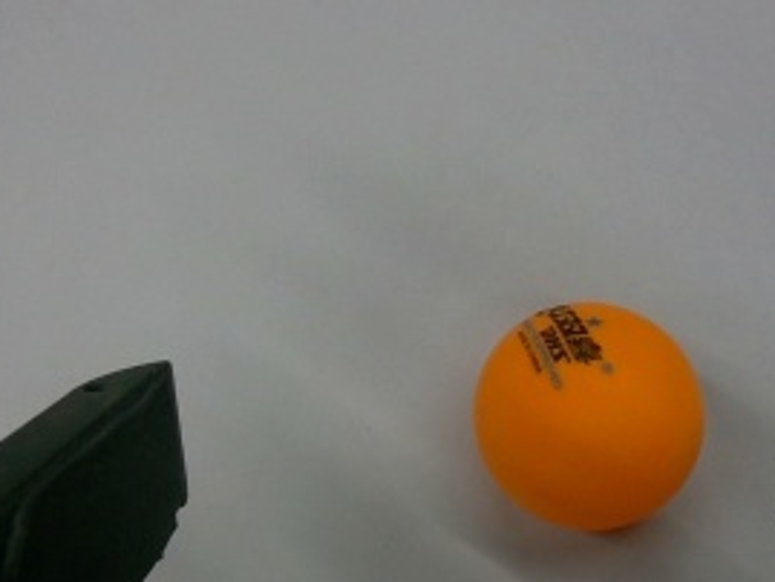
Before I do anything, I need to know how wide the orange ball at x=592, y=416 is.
3.8 centimetres
